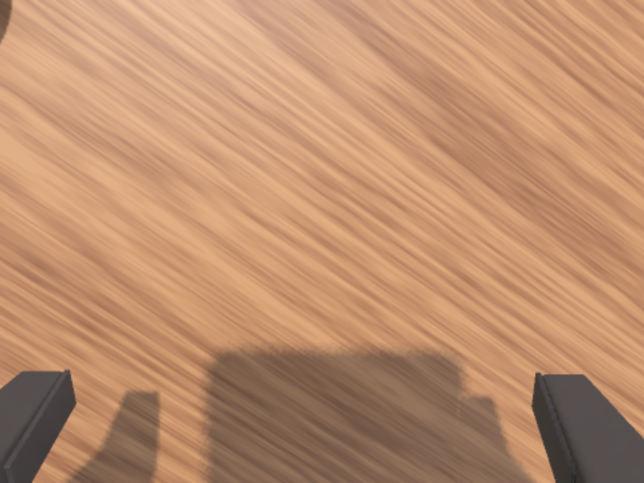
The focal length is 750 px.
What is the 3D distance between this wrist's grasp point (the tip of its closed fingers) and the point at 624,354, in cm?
10.9

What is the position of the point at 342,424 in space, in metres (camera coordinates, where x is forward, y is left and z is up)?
(0.187, -0.005, -0.046)

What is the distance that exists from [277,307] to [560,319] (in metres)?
0.072

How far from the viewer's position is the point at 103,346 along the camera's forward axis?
179 mm

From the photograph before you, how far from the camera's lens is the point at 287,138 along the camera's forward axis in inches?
6.97

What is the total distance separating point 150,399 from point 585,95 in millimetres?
129

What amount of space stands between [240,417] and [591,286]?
0.094 metres

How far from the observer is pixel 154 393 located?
0.597 feet

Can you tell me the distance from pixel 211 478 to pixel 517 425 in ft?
0.257

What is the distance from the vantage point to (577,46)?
180 mm

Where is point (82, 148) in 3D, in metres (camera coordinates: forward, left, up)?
(0.173, 0.055, 0.021)

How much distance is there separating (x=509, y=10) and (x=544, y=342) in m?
0.083

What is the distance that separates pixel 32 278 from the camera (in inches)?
6.94

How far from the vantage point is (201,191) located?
0.177 metres

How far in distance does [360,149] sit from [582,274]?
6.5cm

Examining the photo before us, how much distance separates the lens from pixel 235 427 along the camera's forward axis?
18.5 centimetres

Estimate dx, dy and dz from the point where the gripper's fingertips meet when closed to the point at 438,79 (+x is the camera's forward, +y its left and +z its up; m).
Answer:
(0.060, -0.031, 0.062)

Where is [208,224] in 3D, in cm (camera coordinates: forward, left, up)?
(17.8, 2.7, 0.4)

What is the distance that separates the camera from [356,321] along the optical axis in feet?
0.603

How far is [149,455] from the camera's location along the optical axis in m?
0.184
